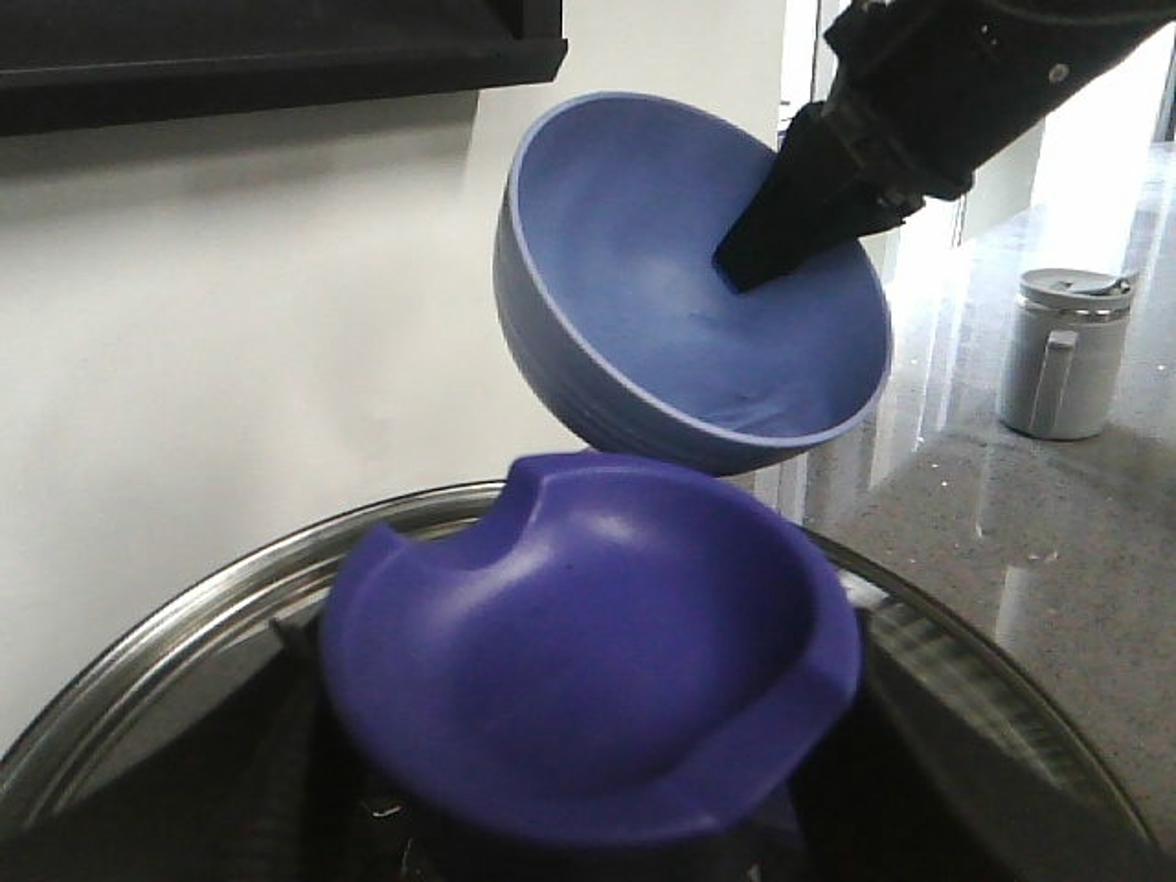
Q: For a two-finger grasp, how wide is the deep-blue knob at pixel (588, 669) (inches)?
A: 1.9 in.
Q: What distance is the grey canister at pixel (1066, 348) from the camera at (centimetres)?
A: 70.5 cm.
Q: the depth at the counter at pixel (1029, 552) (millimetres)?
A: 610 mm.
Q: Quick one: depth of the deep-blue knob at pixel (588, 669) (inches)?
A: 3.5 in.
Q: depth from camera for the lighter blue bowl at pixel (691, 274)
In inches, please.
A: 13.9 in.
